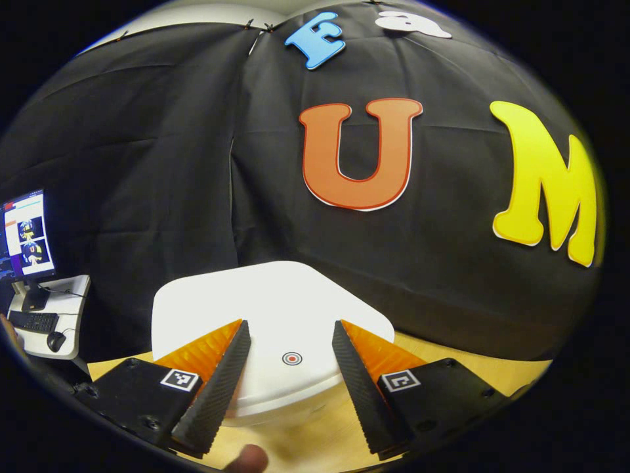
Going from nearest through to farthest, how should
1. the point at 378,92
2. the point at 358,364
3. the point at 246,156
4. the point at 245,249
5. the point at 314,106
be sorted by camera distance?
the point at 358,364
the point at 378,92
the point at 314,106
the point at 246,156
the point at 245,249

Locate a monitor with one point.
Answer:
(18, 232)

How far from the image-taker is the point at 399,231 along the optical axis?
16.36 inches

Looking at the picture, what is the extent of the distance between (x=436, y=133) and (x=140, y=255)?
87.5cm

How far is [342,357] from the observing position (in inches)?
4.48

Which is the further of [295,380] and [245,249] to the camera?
[245,249]

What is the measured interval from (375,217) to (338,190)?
4.51 inches

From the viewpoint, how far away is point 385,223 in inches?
16.99

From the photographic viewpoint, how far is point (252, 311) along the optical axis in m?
0.164

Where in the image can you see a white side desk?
[70,302]

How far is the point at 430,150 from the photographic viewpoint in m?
0.332

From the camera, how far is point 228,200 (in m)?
0.635

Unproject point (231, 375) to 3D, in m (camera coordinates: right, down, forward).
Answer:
(-0.045, 0.088, 0.086)

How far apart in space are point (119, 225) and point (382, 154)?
76.3 cm

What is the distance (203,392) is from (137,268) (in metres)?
0.701

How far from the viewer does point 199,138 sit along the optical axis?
520 millimetres

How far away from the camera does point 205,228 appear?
2.015 feet

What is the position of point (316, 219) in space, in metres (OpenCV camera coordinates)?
(0.005, -0.051, 0.544)

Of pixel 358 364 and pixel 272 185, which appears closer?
pixel 358 364
